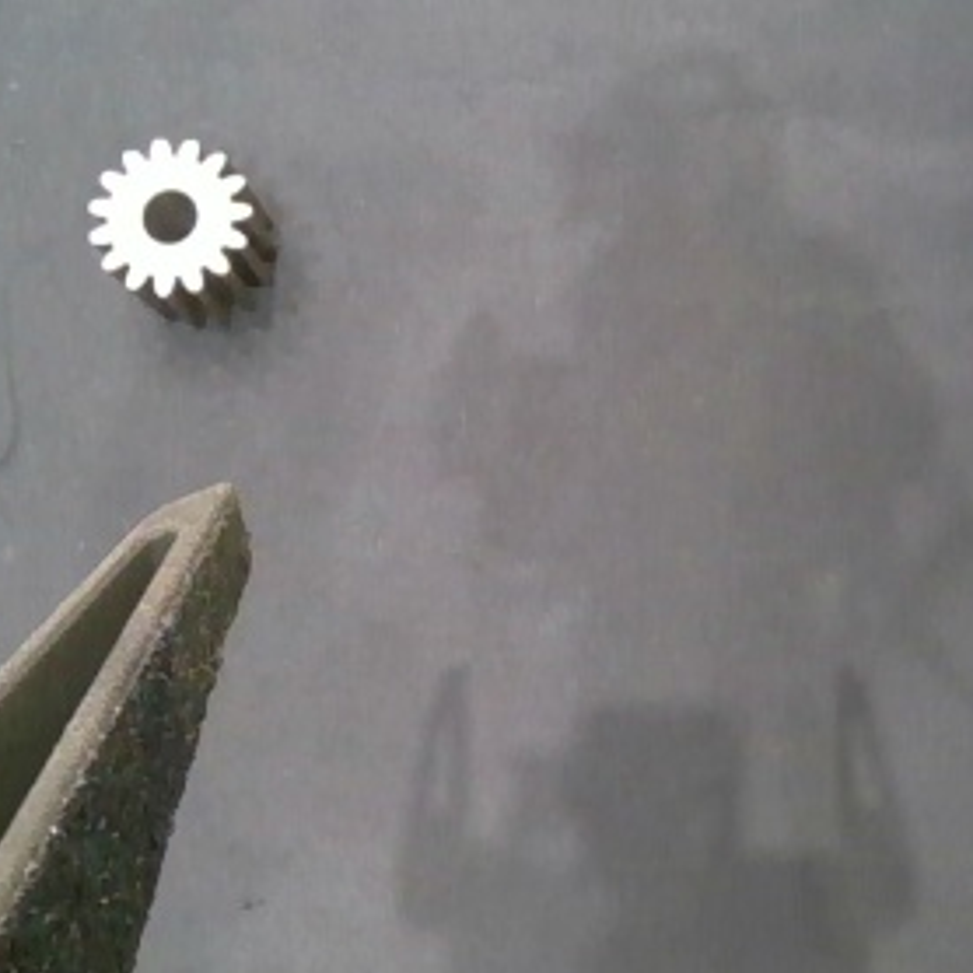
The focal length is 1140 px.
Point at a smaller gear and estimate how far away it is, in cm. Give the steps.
Position in the image: (187, 232)
Edges: (123, 284), (239, 178)
Size in the image = sqrt((239 - 123)^2 + (284 - 178)^2) = 157 px
Physical size ≈ 4.0 cm
Depth = focal length * physical size / size in the image = 1140 * 4.0 / 157 = 29.0 cm
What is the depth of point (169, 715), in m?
0.105
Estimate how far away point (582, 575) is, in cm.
30.5
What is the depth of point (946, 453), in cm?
30.7
